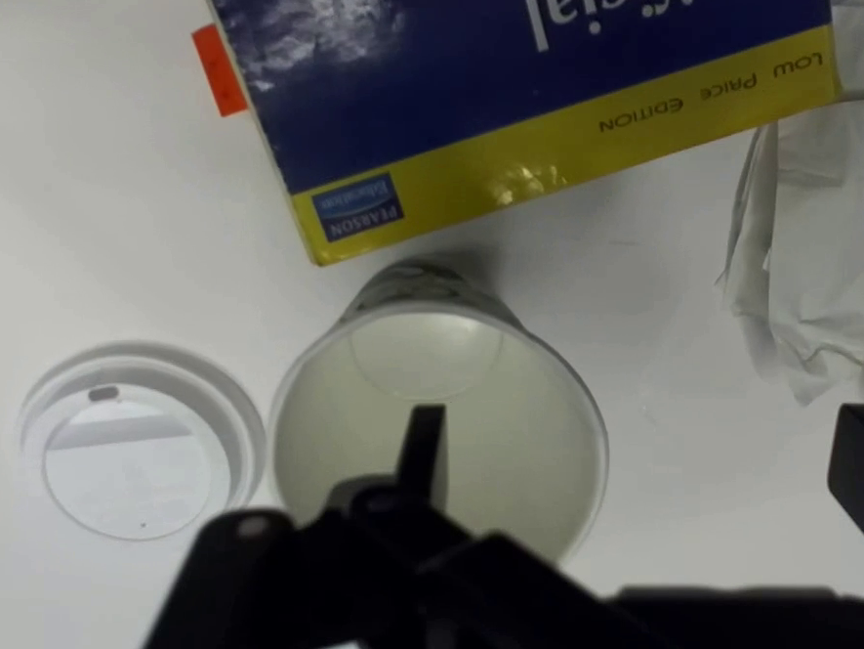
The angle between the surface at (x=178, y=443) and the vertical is 86°.
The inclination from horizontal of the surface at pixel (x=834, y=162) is 16°.
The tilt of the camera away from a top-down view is 20°.
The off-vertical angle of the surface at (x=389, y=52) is 88°.
